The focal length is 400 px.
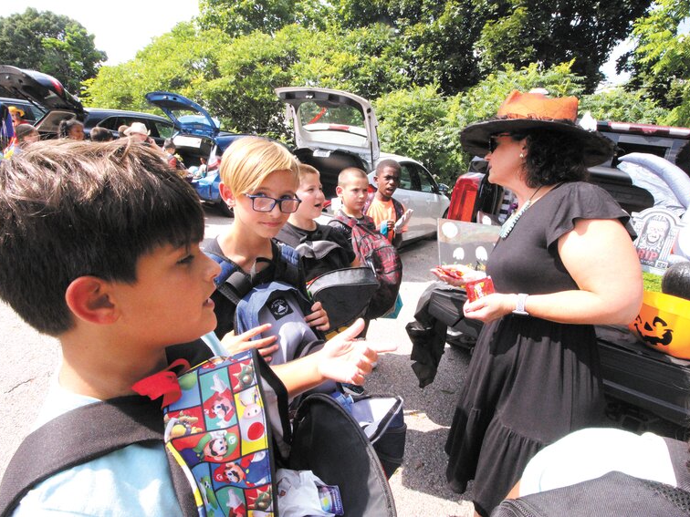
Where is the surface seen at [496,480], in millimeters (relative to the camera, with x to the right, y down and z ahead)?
(648, 949, 1683)

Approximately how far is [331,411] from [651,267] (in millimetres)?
3466

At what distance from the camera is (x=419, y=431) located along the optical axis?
9.51 feet

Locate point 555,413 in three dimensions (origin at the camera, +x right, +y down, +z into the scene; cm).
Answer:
(83, 61, 154)

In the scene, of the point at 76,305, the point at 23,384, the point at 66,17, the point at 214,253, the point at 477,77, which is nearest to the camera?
the point at 76,305

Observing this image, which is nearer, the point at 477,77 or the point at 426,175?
the point at 426,175

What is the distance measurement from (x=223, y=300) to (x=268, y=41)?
15.3 metres

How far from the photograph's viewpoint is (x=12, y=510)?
0.65 metres

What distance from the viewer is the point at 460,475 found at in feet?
6.36

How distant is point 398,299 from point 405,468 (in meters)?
1.34

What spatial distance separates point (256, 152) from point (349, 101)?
13.6 feet

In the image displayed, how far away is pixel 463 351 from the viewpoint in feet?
13.0

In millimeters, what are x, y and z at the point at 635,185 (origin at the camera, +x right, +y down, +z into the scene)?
(2652, -666, 3535)

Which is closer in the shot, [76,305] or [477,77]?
[76,305]

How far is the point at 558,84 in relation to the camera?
9.80 m

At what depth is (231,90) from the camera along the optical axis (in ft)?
46.9

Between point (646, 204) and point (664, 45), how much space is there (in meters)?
4.49

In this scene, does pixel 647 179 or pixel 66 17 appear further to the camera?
pixel 66 17

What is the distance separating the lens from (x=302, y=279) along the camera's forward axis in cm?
188

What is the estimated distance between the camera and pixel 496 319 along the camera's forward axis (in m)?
1.74

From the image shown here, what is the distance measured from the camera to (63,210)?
0.71m

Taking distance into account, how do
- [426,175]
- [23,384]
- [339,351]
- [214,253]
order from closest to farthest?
[339,351], [214,253], [23,384], [426,175]

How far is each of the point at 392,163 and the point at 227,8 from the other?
18.7 meters
